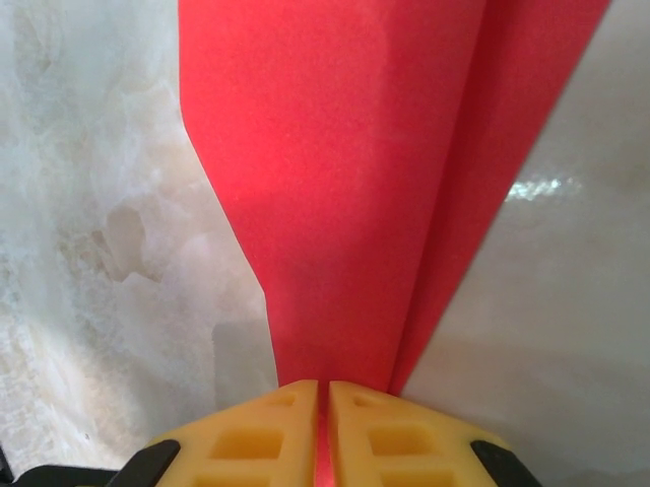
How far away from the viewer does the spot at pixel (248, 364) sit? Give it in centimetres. 10.9 centimetres
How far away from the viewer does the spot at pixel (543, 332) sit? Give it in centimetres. 6.3 centimetres
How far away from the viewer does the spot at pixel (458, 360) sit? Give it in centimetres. 7.2 centimetres
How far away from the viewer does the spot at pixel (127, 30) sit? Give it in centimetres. 11.3 centimetres
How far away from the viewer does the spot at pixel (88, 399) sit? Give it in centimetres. 18.8 centimetres
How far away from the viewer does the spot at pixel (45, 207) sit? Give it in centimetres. 17.5 centimetres
